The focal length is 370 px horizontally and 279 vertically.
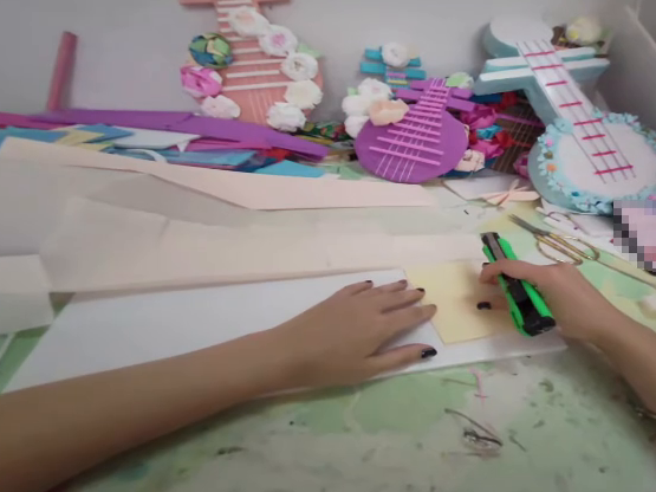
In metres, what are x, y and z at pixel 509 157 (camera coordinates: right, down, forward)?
(0.365, -0.239, 0.678)

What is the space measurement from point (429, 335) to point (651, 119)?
0.652 m

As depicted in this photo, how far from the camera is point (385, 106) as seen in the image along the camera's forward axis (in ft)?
2.019

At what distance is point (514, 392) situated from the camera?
272mm

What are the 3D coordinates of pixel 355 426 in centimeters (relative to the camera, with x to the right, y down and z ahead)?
(2.1, 16.1, 26.4)

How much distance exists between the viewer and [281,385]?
0.872ft

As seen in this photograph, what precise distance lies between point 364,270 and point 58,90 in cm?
87.5

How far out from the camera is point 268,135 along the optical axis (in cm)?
72.8

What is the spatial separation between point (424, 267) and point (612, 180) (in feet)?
1.281

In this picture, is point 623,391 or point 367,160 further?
point 367,160

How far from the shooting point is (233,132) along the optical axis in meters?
0.720

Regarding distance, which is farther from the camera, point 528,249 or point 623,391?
point 528,249

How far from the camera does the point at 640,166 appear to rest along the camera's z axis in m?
0.495

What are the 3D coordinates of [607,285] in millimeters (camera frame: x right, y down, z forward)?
(328, 65, 378)

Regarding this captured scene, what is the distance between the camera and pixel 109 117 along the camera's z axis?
76.4cm

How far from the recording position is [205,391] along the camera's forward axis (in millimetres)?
252

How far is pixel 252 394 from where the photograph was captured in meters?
0.261

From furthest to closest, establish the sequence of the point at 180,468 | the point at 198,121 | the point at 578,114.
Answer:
the point at 198,121 → the point at 578,114 → the point at 180,468

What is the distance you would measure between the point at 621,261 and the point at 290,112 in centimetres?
64.8

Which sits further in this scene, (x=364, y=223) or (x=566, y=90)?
(x=566, y=90)

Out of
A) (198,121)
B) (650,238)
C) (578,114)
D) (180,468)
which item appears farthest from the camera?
(198,121)

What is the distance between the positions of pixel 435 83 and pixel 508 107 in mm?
166

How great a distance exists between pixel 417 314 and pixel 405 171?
400 mm
